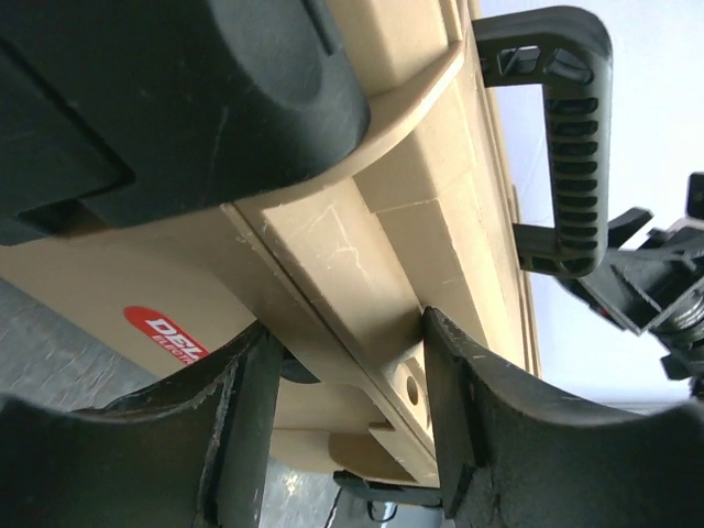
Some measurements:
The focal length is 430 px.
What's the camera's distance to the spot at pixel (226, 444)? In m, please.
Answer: Around 0.083m.
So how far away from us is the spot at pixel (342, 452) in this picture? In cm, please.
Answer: Its depth is about 25.7cm.
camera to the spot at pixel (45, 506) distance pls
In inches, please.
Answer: I'd say 1.6in.
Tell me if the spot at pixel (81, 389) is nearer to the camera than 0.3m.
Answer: yes
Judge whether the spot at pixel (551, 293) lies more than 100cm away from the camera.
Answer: no
